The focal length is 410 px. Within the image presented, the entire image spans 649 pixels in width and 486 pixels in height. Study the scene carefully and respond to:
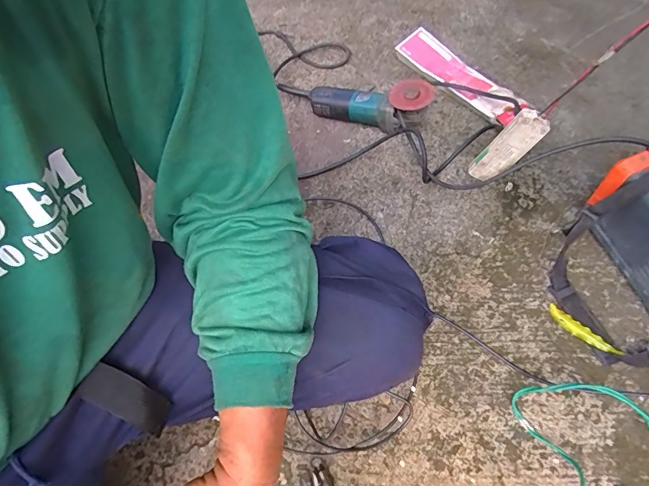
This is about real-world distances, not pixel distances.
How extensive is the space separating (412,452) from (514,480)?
14.0cm

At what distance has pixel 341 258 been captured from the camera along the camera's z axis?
440 mm

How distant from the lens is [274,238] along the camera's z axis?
33.3 cm

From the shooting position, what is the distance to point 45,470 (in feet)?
1.199

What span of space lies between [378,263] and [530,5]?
3.089 ft

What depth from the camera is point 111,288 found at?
1.073 feet

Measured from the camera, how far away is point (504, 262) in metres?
0.702

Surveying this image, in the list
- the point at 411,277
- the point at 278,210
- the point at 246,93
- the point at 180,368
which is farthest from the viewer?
the point at 411,277

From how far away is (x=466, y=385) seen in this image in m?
0.627

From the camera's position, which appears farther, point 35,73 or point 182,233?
point 182,233

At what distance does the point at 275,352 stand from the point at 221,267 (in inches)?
3.14

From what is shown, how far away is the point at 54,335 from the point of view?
0.940ft

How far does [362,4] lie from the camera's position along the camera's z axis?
112.0cm

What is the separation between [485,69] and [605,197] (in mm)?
435

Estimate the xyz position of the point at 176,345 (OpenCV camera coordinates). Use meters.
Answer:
(-0.136, 0.095, 0.379)

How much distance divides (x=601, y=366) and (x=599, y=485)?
16.0 cm

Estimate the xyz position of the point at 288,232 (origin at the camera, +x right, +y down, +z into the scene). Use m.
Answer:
(-0.030, -0.009, 0.341)

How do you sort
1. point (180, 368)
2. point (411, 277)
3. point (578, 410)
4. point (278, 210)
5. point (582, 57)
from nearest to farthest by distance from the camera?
point (278, 210)
point (180, 368)
point (411, 277)
point (578, 410)
point (582, 57)

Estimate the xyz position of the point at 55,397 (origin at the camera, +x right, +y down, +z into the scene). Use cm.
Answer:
(-21.9, 12.6, 33.6)

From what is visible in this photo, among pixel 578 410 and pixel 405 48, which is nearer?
pixel 578 410

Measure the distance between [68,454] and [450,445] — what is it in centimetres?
48.1

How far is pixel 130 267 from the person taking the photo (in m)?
0.336
